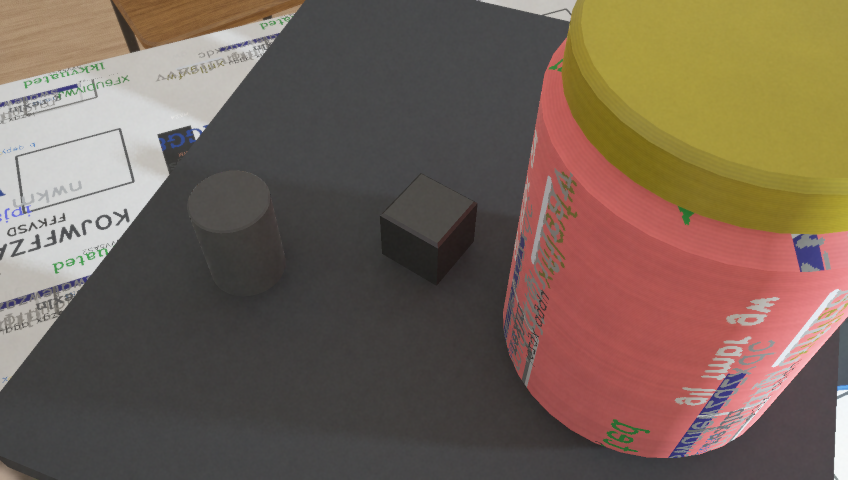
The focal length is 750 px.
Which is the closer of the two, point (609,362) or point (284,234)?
point (609,362)
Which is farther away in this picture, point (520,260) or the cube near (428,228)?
cube near (428,228)
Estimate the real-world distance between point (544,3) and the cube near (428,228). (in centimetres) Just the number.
92.2
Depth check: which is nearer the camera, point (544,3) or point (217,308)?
point (217,308)
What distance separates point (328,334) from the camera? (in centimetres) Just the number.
24.4
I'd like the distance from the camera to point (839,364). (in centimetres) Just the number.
72.3
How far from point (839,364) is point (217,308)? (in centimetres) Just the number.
67.3
